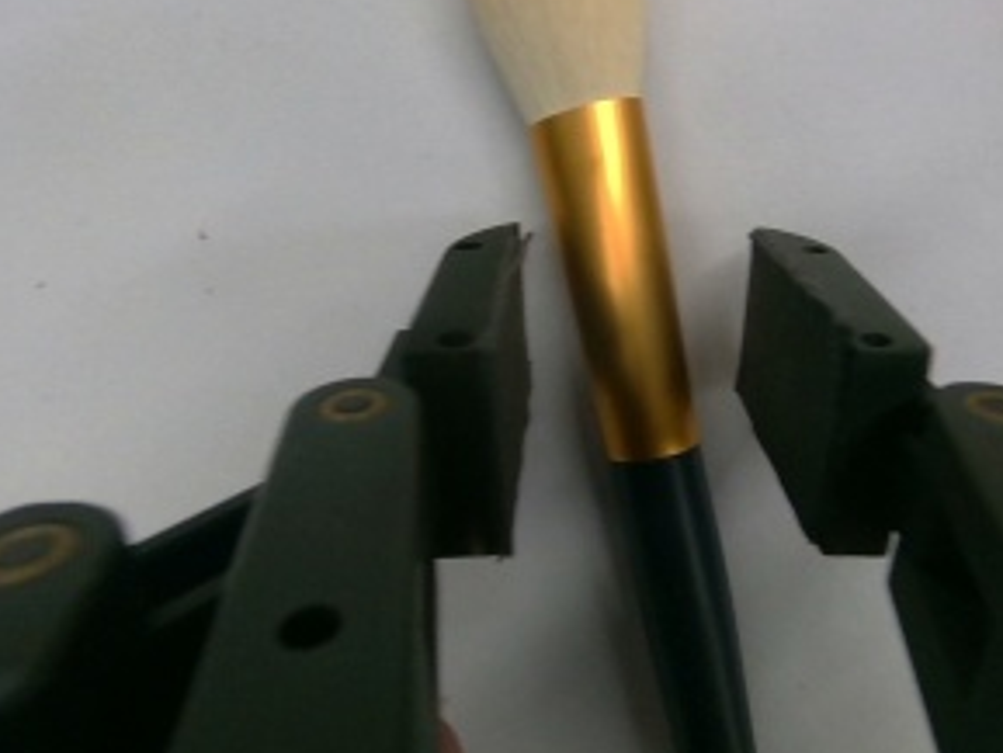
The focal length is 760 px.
* **the gold ferrule depth (from camera):** 9.7 cm
* **object length the gold ferrule:** 4.6 cm
* **the gold ferrule real width:** 1.3 cm
